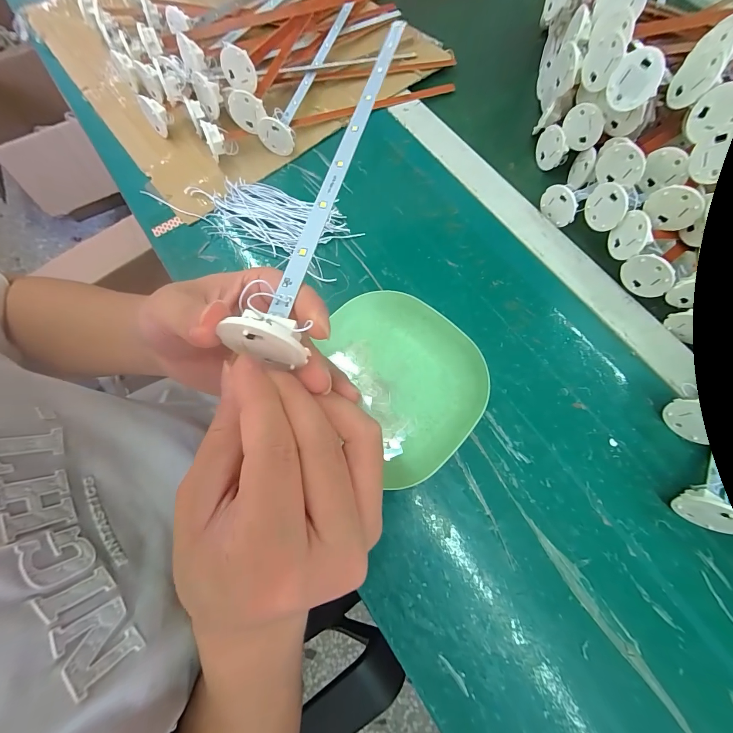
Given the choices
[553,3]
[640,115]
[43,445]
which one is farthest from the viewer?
[553,3]

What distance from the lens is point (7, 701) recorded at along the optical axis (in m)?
0.126

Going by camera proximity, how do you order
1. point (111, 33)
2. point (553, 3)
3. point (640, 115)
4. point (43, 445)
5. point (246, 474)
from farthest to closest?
1. point (111, 33)
2. point (553, 3)
3. point (640, 115)
4. point (43, 445)
5. point (246, 474)

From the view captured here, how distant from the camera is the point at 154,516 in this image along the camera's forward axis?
242 mm

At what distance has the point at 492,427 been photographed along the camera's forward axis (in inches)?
10.74

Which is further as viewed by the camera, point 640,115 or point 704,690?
point 640,115

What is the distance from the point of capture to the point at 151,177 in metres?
0.368

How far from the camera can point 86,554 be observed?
0.185 meters

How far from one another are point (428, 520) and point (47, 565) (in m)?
0.228

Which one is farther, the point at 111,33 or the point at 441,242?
the point at 111,33

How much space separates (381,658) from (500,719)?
0.627ft

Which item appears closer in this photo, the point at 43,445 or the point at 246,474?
the point at 246,474

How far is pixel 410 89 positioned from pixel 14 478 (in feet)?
1.651

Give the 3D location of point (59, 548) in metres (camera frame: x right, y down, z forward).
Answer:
(-0.164, 0.097, 0.176)

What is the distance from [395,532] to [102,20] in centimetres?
66.2

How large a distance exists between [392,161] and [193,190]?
0.215 m

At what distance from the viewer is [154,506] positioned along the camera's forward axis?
0.246m

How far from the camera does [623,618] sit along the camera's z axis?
0.232 m

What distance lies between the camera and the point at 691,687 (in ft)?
0.723

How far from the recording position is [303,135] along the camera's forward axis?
1.203ft

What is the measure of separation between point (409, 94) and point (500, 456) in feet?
1.360

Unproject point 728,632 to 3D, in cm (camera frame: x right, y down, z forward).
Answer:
(24.9, 18.3, 22.8)

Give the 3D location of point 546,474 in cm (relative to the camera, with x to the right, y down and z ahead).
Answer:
(14.2, 8.5, 26.1)
